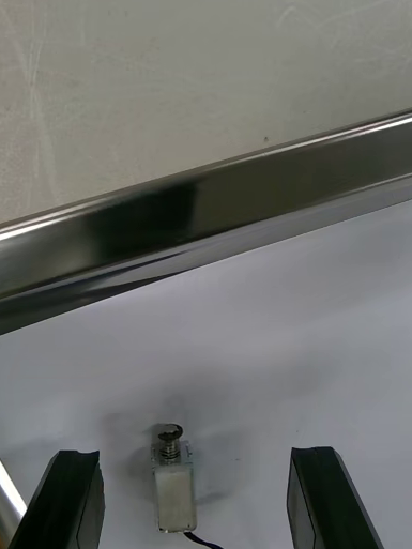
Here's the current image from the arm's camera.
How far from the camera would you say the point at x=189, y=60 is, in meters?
Estimated at 0.095 meters.
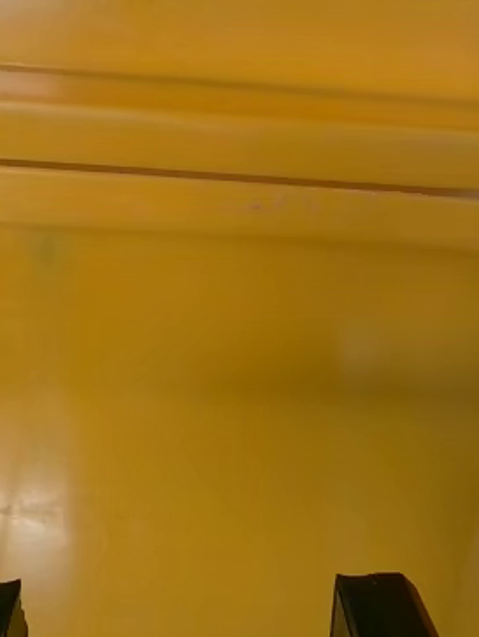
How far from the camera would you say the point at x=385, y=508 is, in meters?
Estimated at 0.302 meters.
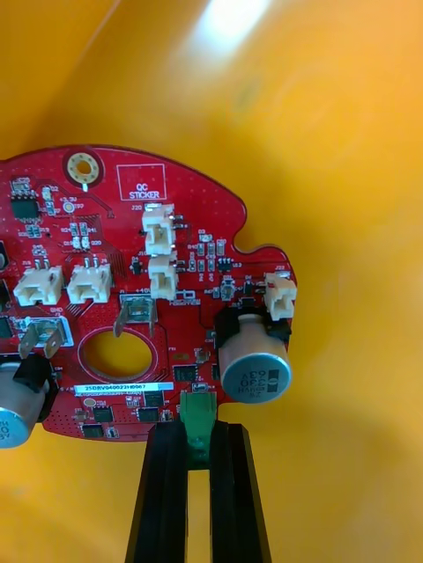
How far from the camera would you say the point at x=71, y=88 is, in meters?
Estimated at 0.077 meters.
